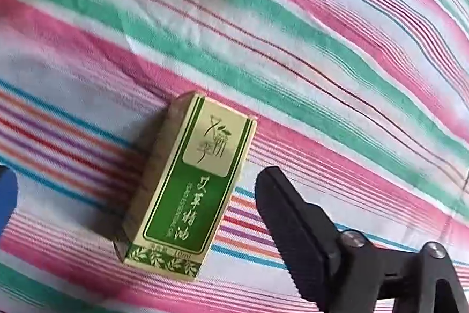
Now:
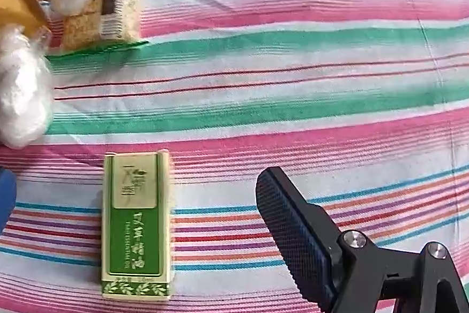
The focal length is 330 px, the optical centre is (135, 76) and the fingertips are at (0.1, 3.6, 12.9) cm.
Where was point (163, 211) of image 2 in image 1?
[230, 185]
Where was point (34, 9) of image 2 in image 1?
out of view
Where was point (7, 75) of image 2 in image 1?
out of view
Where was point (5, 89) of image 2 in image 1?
out of view
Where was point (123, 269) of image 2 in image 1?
[163, 236]
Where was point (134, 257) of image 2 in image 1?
[180, 226]
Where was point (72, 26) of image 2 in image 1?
out of view
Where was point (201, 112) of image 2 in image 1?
[269, 86]
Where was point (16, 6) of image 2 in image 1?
out of view
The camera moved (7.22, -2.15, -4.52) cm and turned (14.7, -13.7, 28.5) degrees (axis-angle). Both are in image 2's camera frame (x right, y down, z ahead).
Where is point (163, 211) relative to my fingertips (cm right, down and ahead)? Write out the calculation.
Match in image 1: (230, 185)
Lens distortion: large, but it mostly cancels out here
Without the rotation = (230, 185) rotated by (-14.7, 13.7, -28.5) degrees = (416, 209)
Shift in x = 416 - 163 = 253 px
Pixels from centre = 416 - 135 = 281 px
Depth = (focal length · move right - pixels from centre · move ahead) / shift = (330 · 7.22 - 281 · (-4.52)) / 253 = (2382.6 - (-1270.12)) / 253 = 3652.72 / 253 = 14.4 cm
Right of the camera ≈ 1.3 cm
Down from the camera ≈ 6.2 cm
Offset = (right, down, depth) - fingertips = (1.3, 6.2, 14.4) - (0.1, 3.6, 12.9) = (1.2, 2.6, 1.5) cm
Is that point where the fingertips would close? no
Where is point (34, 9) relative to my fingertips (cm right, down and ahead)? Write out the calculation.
Match in image 1: out of view, so can't triangulate
Estimated depth ≈ 21.7 cm
Right of the camera ≈ -7.0 cm
Down from the camera ≈ -4.6 cm
Offset = (right, down, depth) - fingertips = (-7.0, -4.6, 21.7) - (0.1, 3.6, 12.9) = (-7.1, -8.2, 8.8) cm
Is that point where the fingertips would close? no
